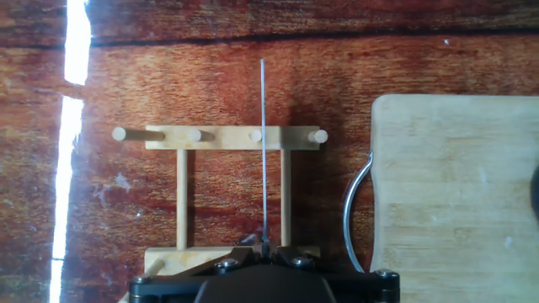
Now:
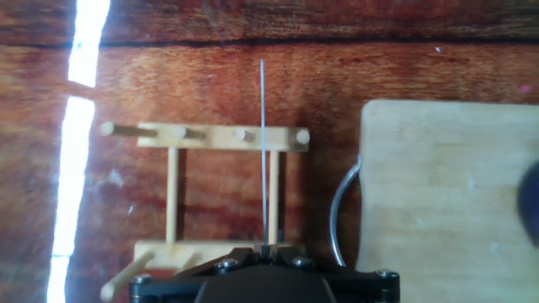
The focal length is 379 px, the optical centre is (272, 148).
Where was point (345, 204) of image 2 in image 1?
[359, 203]
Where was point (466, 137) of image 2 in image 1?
[478, 130]
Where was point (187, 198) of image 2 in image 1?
[197, 201]
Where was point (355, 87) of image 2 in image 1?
[365, 82]
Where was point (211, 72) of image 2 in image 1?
[218, 70]
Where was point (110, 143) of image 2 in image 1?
[116, 146]
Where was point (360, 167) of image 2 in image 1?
[372, 164]
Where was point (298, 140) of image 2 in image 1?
[309, 139]
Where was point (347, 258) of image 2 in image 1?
[363, 259]
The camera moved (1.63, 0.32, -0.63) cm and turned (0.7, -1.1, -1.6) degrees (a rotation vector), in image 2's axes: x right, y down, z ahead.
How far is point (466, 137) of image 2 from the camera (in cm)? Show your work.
Match in image 1: (478, 130)
Lens distortion: small
Without the rotation = (478, 130) rotated by (-0.7, 1.1, 1.6) degrees = (488, 140)
Disparity in x = 488 - 466 = 22 px
Pixels from centre = 488 - 272 = 216 px
Depth = (focal length · move right - pixels from centre · move ahead) / disparity = (379 · 1.63 - 216 · (-0.63)) / 22 = (617.77 - (-136.08)) / 22 = 753.85 / 22 = 34.3 cm
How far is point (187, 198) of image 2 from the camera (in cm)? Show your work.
Match in image 1: (197, 201)
Lens distortion: small
Without the rotation = (197, 201) rotated by (-0.7, 1.1, 1.6) degrees = (203, 204)
Disparity in x = 203 - 187 = 16 px
Pixels from centre = 203 - 272 = -69 px
Depth = (focal length · move right - pixels from centre · move ahead) / disparity = (379 · 1.63 - (-69) · (-0.63)) / 16 = (617.77 - 43.47) / 16 = 574.3 / 16 = 35.9 cm
